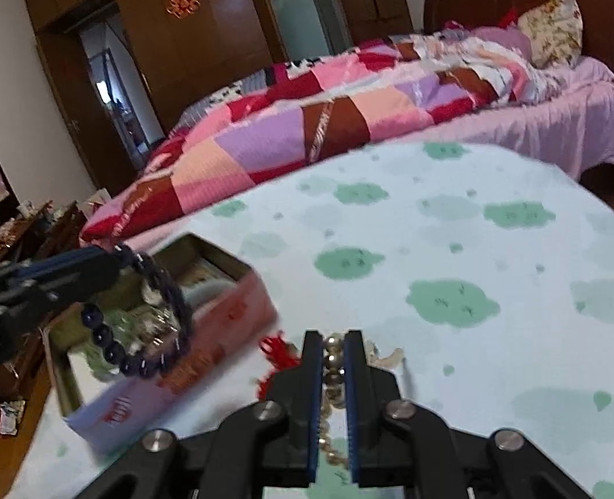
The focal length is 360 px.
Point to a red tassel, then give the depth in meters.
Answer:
(276,349), 0.242 meters

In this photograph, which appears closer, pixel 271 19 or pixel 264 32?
pixel 271 19

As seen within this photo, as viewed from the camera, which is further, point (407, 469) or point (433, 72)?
point (433, 72)

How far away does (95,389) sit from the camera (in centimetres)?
26.6

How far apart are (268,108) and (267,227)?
841 mm

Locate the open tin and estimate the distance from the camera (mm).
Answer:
(224, 337), 266 mm

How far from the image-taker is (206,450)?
0.230 feet

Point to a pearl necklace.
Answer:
(334,363)

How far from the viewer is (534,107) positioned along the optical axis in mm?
903

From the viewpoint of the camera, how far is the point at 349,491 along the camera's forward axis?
15.6 cm

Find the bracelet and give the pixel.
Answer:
[166,314]

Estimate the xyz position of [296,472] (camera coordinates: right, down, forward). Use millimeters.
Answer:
(-3, 49, 66)

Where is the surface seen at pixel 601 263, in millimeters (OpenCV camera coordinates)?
(226, 11, 202)

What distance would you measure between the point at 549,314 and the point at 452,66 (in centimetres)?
120.6

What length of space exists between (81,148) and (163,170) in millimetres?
2631

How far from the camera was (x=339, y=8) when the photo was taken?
2.713 metres

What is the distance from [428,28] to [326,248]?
273.5cm

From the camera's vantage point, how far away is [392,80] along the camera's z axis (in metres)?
1.071

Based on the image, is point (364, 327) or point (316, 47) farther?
point (316, 47)

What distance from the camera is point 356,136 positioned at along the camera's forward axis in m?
0.937

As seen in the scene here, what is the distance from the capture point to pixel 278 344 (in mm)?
244
